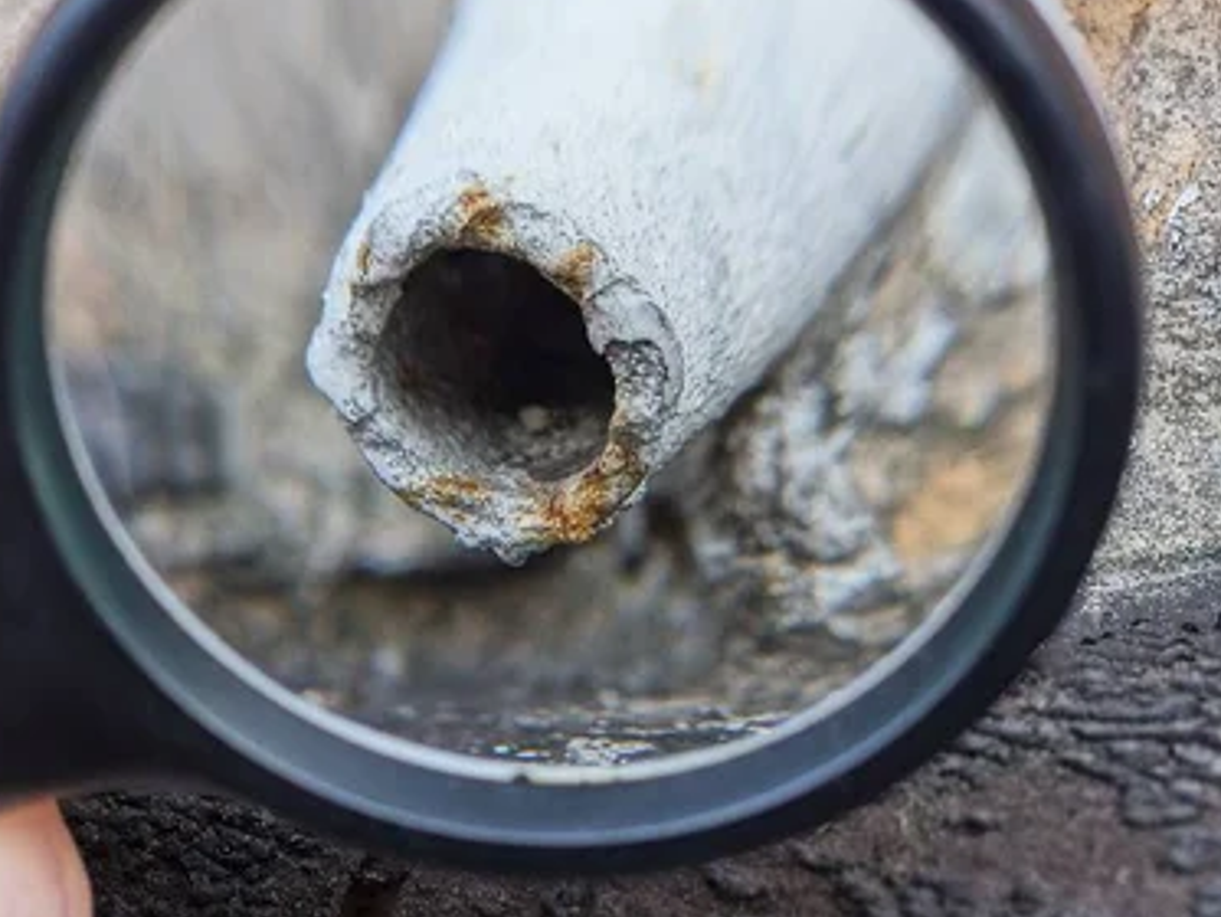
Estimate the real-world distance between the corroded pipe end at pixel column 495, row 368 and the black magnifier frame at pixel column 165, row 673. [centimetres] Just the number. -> 5.7
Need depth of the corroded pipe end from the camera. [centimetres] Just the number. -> 28.1
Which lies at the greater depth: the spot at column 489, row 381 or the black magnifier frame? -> spot at column 489, row 381
